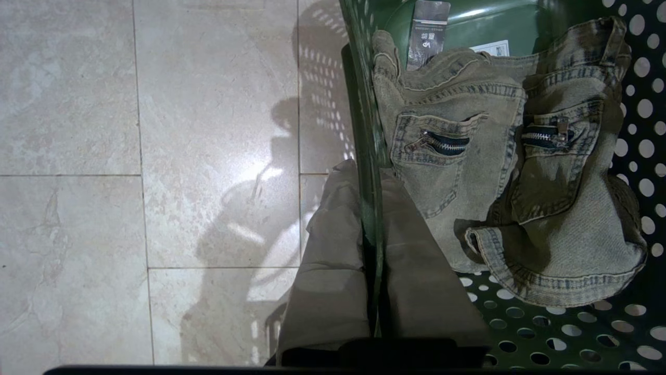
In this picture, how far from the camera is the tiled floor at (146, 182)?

75.3 cm

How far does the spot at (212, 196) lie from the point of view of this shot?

75.8 cm

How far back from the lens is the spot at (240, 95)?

73.8 cm

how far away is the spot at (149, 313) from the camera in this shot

78.2 cm

